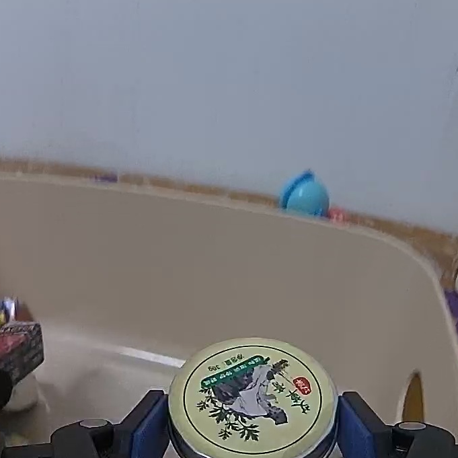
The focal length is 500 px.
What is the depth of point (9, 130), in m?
0.581
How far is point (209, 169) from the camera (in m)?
0.554
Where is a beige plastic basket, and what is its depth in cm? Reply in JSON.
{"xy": [130, 278], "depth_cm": 29.9}
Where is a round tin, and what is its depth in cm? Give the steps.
Pixel: (253, 408)
Edge pixels: (169, 416), (335, 416)
Apparent size = 335 − 169 = 166 px
Actual size ≈ 4.4 cm
Depth = focal length × actual size / apparent size = 500 × 4.4 / 166 = 13.3 cm
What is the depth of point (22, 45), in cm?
51.0
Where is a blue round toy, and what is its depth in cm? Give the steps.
Pixel: (305, 196)
Edge pixels: (284, 187), (328, 197)
Apparent size = √((328 − 284)² + (197 − 187)²) = 45 px
Actual size ≈ 4.0 cm
Depth = focal length × actual size / apparent size = 500 × 4.0 / 45 = 44.4 cm
